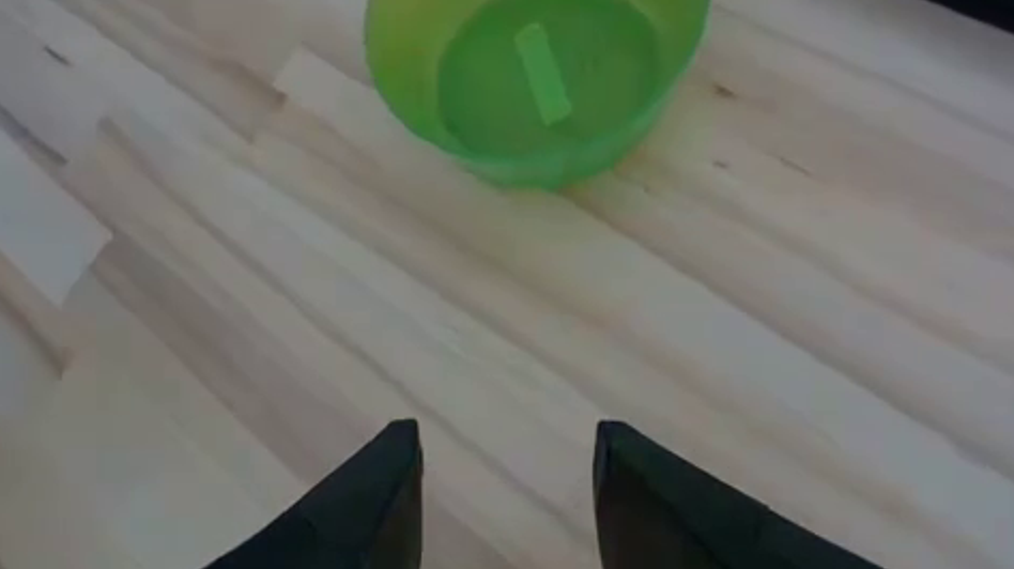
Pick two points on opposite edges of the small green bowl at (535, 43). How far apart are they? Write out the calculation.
Physical size ≈ 11.8 cm
Edge pixels: (369, 62), (689, 62)
Size in pixels = 689 − 369 = 320 px
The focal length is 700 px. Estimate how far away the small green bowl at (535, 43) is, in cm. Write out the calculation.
Distance from the camera = focal length × physical size / size in pixels = 700 × 11.8 / 320 = 25.8 cm
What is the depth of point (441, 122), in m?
0.281
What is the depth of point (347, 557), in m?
0.063
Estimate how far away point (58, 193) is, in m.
0.328
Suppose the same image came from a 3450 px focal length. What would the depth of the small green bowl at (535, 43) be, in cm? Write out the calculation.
Distance from the camera = focal length × physical size / size in pixels = 3450 × 11.8 / 320 = 127.2 cm
